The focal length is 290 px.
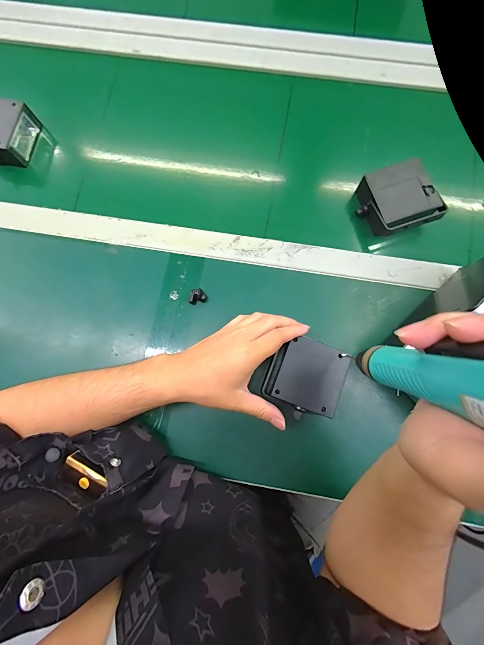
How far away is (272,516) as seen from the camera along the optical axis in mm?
385

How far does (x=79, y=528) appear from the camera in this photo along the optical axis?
237 mm

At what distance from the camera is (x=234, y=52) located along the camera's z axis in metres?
0.49

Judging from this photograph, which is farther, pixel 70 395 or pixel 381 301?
pixel 381 301

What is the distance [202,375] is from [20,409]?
7.79 inches

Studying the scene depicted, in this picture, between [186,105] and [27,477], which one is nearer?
[27,477]

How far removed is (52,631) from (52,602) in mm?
17

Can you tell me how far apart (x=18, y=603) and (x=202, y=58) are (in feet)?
2.28

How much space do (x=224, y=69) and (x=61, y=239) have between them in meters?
0.40

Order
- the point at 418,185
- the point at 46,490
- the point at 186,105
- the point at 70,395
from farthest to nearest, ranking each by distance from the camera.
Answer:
the point at 186,105 → the point at 418,185 → the point at 70,395 → the point at 46,490

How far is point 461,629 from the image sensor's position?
1.510ft

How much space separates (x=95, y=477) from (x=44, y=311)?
0.27 m

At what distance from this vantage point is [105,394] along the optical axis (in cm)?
32.1

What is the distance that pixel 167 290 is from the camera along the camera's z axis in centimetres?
42.2

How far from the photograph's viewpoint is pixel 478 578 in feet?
1.40

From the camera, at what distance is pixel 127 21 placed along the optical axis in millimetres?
509

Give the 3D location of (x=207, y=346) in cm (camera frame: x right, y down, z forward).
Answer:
(-4.1, 2.9, 34.6)

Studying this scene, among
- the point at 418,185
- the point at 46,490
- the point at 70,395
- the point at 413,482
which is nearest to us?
the point at 413,482

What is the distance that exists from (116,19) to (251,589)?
0.83 metres

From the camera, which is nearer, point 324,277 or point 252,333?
point 252,333

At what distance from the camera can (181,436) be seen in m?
0.39

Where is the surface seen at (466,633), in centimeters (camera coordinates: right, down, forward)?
(34.8, 48.3, 45.2)

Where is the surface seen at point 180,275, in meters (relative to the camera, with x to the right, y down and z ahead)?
(-0.090, -0.069, 0.426)
